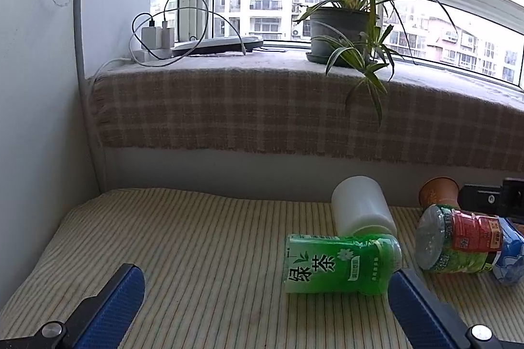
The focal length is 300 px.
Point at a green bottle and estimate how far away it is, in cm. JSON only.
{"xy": [362, 263], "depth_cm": 26.3}
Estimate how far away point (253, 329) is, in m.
0.26
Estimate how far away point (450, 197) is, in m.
0.36
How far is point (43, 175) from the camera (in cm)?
36.1
